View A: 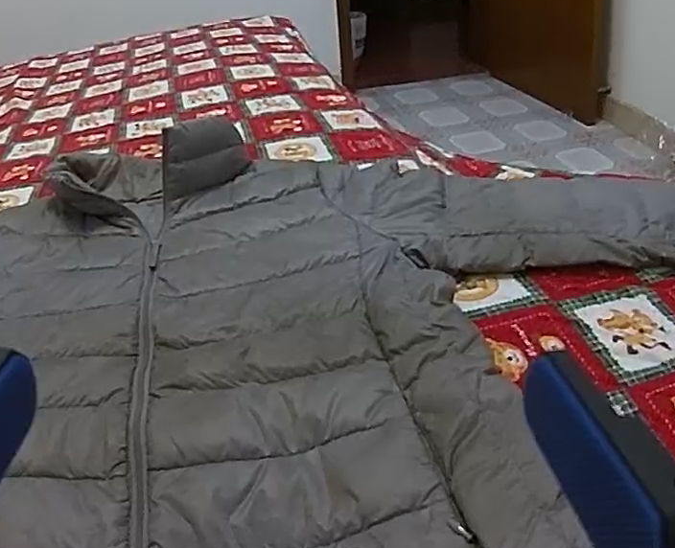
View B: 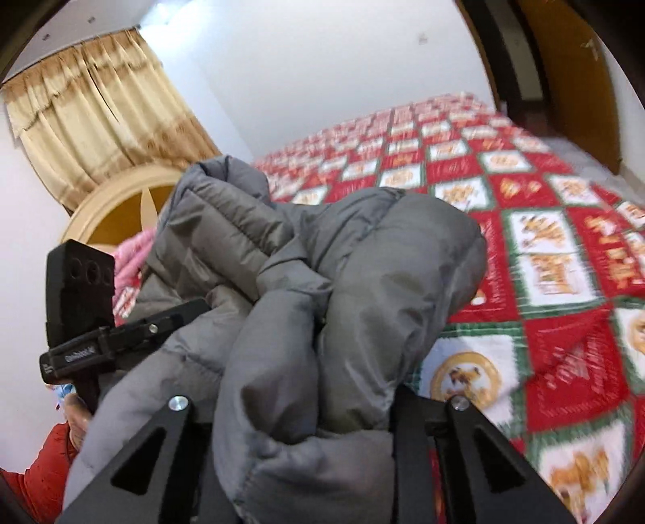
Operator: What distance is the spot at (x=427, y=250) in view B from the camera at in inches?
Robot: Roughly 3.6 inches from the viewpoint.
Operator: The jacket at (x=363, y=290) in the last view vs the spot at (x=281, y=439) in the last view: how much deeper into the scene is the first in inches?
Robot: Depth difference is 1.0 inches.
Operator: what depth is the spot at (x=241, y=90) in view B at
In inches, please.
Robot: Maybe 73.3 inches.
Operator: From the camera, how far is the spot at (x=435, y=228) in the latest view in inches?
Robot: 3.9 inches, roughly.
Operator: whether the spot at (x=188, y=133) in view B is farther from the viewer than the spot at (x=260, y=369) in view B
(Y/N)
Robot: Y
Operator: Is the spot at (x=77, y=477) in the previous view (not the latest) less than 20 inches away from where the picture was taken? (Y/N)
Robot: Y
